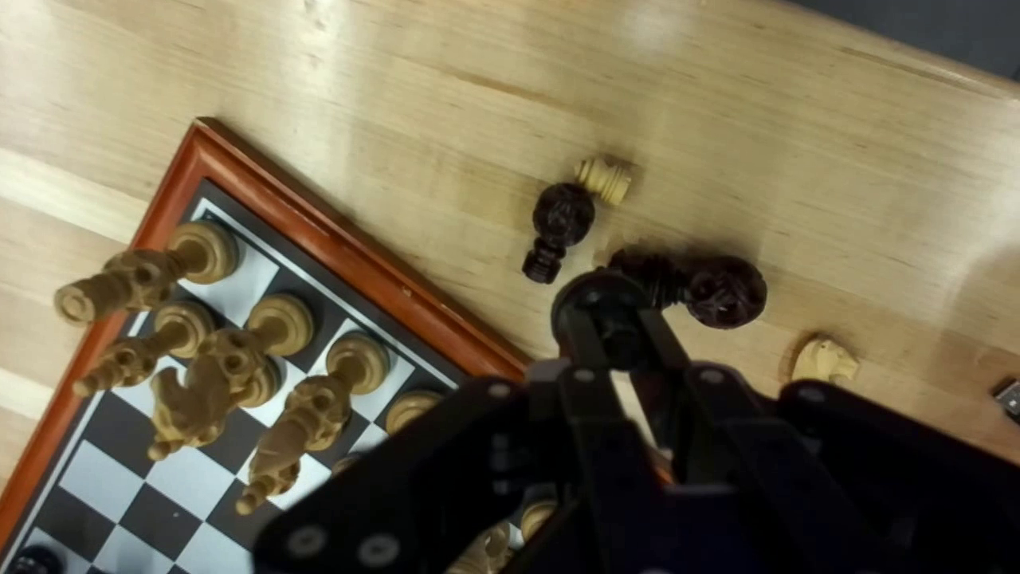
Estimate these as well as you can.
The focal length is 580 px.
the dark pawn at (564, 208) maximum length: 4.8 centimeters
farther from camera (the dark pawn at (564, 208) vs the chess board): the chess board
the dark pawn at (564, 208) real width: 2.0 centimeters
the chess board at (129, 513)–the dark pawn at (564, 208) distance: 30.3 centimeters
